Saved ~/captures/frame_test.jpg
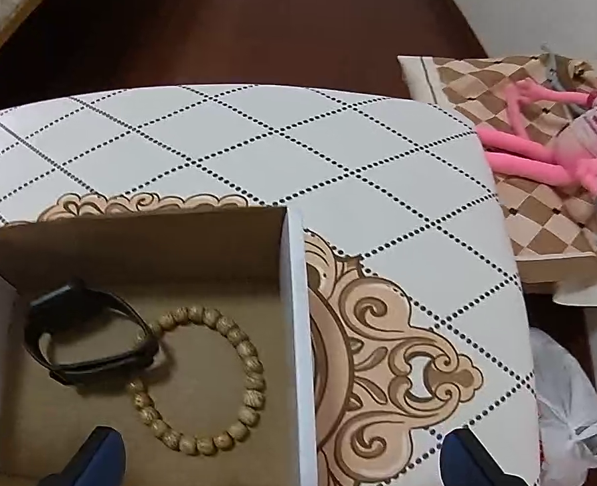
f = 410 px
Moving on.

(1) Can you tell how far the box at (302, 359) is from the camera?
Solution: Close to 14.1cm.
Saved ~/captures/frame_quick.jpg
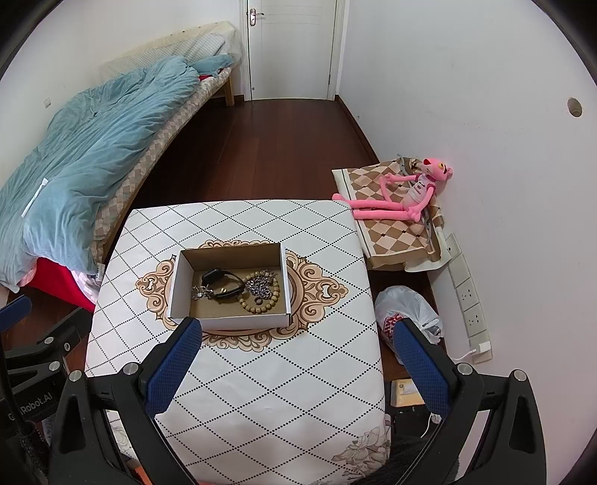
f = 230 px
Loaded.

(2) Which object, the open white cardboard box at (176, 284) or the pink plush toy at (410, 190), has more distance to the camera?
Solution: It's the pink plush toy.
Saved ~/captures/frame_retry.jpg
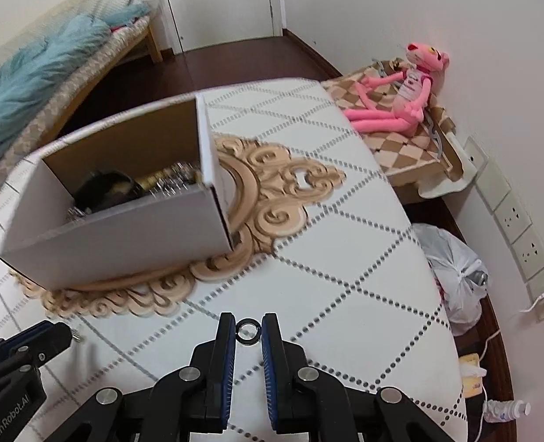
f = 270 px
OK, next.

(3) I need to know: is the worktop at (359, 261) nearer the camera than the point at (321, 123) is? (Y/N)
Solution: Y
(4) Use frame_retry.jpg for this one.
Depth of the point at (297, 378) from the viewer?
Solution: The camera is 6.7cm from the point at (297, 378).
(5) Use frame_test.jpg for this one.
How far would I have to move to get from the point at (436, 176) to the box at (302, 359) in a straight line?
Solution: Close to 19.5cm.
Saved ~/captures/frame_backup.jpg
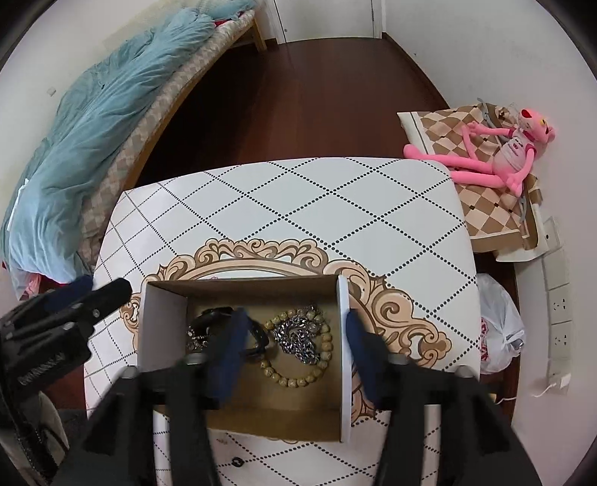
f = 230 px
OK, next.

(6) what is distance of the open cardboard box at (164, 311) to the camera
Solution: Around 19.8cm.
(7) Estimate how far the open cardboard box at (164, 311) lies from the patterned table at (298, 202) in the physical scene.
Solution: 19.1cm or so.
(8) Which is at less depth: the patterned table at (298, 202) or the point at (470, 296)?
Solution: The point at (470, 296).
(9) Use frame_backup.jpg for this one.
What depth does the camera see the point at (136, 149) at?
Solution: 48.2cm, roughly.
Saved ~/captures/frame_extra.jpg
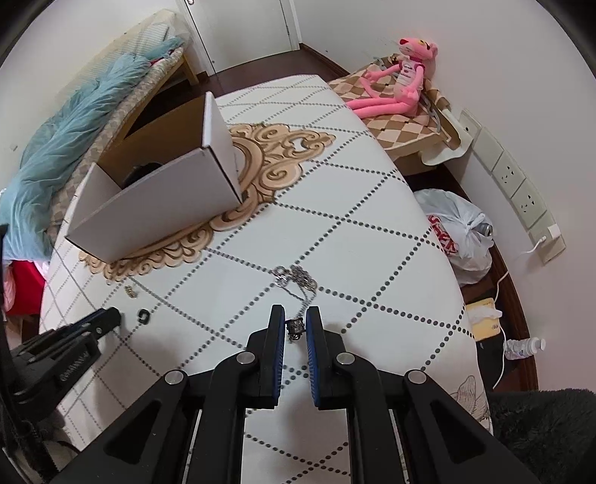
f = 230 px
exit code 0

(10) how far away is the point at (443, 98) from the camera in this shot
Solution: Roughly 49.3cm.
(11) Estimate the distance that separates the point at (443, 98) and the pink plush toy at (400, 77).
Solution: Close to 14.3cm.
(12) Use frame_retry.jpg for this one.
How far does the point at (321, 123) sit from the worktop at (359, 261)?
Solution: About 17.5cm apart.
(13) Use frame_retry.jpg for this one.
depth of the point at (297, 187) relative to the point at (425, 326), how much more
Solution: My estimate is 7.9cm.
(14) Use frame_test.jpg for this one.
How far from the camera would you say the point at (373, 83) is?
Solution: Depth: 104.6cm.
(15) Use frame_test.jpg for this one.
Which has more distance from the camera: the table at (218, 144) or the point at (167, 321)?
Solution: That's the table at (218, 144).
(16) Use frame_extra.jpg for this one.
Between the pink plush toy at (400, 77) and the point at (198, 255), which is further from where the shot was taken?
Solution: The pink plush toy at (400, 77) is more distant.
